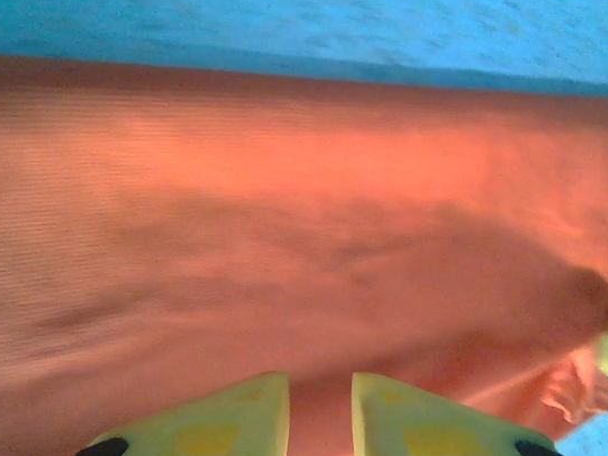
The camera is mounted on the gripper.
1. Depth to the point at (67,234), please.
11.0 centimetres
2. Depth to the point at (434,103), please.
15.1 centimetres
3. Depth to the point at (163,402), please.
13.4 centimetres
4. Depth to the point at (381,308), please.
16.6 centimetres
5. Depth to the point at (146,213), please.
11.8 centimetres
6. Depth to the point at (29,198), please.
10.3 centimetres
